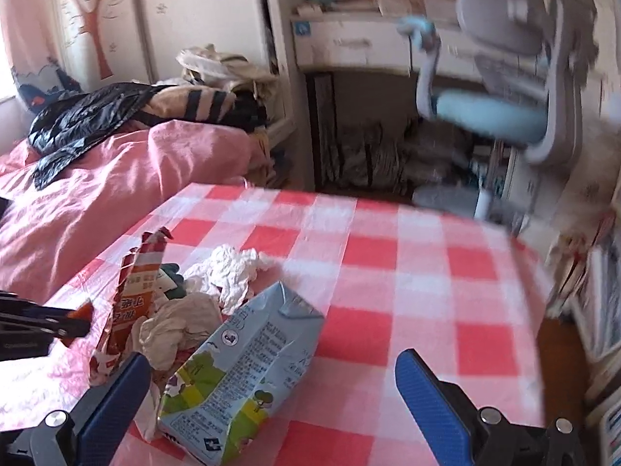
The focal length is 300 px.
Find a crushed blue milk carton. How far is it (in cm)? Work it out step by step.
Position in the image: (234, 383)
Endpoints: (205, 342), (280, 405)
Size in pixels = sqrt((280 - 205)^2 + (405 - 342)^2) = 98 px
Real size: about 5.9 cm
Distance from the camera = focal length * real size / size in pixels = 300 * 5.9 / 98 = 18.1 cm
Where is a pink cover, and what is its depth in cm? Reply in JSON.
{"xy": [51, 232], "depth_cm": 35.8}
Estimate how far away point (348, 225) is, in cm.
35.0
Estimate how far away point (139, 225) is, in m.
0.415
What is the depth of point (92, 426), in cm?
6.5
